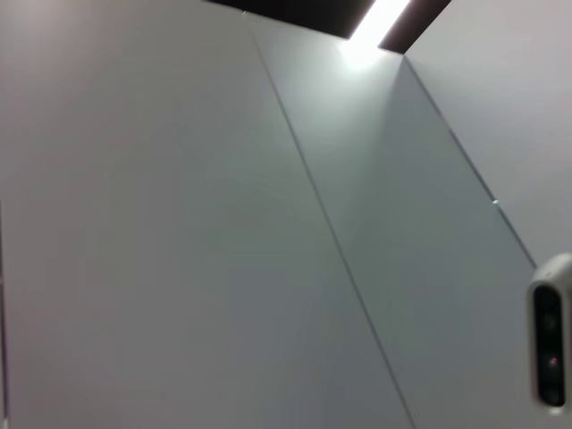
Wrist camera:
pixel column 460, row 375 observed depth: 0.67 m
pixel column 183, row 399 compared to pixel column 244, row 197, nearer: pixel column 183, row 399
pixel column 132, row 305 depth value: 0.52 m
